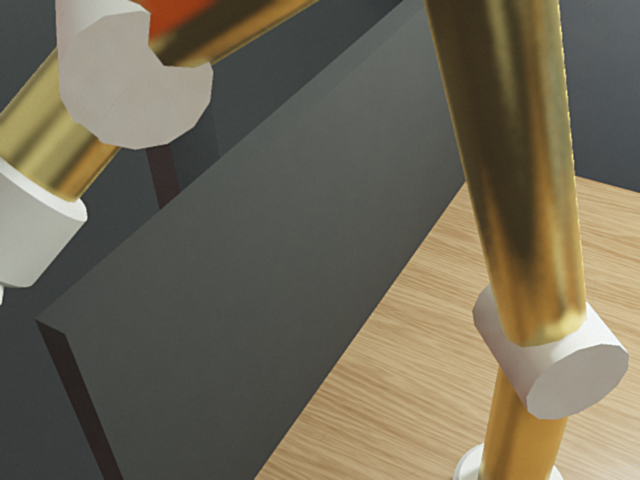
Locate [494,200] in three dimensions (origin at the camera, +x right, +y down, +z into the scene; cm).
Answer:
(7.7, -1.7, 32.2)

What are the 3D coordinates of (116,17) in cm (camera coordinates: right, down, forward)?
(-7.9, -8.6, 28.3)

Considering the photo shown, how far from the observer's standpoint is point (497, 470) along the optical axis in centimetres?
49.1

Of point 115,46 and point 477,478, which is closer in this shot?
point 115,46

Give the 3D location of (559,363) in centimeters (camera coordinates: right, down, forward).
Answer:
(12.6, 6.5, 38.5)

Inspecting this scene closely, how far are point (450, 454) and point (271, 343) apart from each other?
7.23 inches

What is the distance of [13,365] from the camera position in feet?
6.022

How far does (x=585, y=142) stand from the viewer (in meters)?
1.078

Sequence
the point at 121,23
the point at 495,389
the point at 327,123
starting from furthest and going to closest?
1. the point at 327,123
2. the point at 495,389
3. the point at 121,23

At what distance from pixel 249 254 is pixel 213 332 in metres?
0.054

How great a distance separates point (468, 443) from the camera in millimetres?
603

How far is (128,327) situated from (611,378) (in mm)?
267

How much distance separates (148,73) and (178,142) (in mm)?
1432

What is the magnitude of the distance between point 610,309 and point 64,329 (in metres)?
0.546

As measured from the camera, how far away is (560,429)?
456mm

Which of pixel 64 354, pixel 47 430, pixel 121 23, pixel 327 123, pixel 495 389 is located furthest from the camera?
pixel 47 430

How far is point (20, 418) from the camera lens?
67.42 inches

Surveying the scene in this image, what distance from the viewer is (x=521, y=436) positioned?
1.493ft

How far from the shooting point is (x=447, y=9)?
0.852 feet

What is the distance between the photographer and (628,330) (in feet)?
2.256

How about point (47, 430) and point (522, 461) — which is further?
point (47, 430)

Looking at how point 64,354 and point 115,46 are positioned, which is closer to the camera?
point 115,46

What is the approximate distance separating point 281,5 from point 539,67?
0.099m
